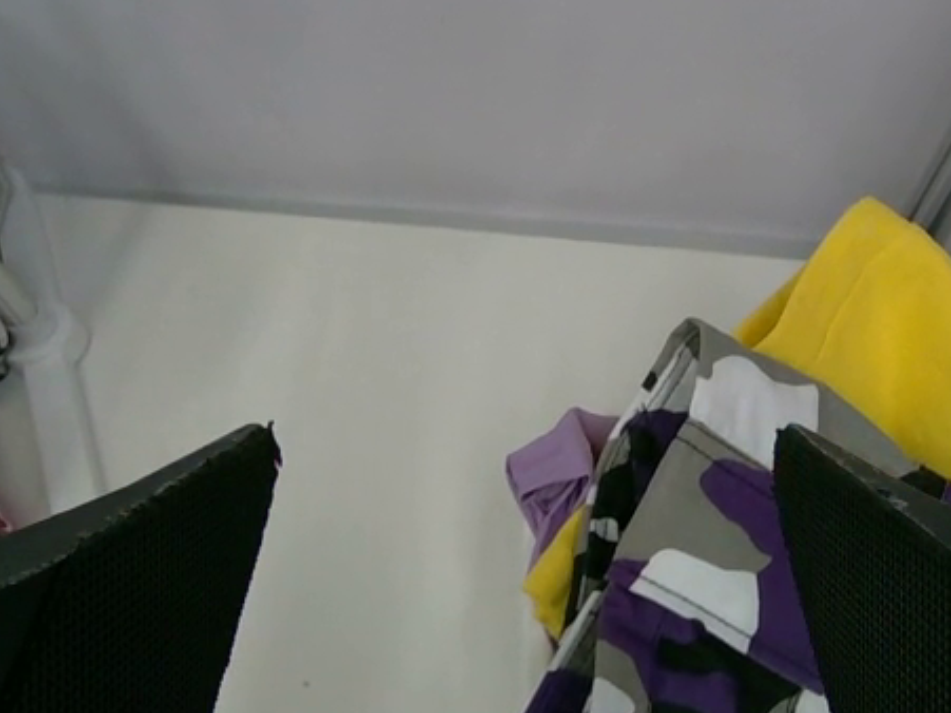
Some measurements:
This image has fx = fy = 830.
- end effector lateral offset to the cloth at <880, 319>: Right by 15.3 centimetres.
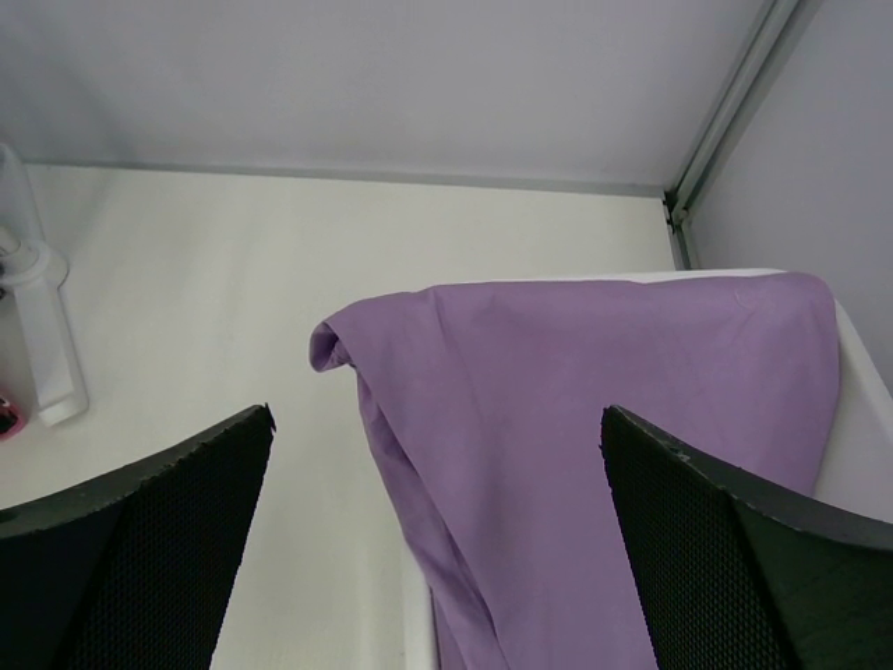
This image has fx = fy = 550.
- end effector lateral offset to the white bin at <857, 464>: Right by 24.4 centimetres.
